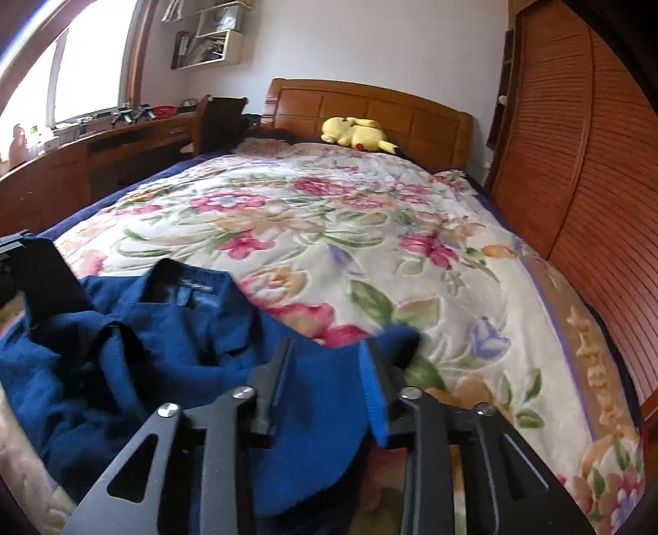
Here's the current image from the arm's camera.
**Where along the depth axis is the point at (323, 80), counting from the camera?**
1.27 m

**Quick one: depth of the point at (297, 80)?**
1.29 m

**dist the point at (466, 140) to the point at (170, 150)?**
1.95 m

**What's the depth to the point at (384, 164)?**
1.23 m

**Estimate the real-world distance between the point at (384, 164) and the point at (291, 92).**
0.82 m

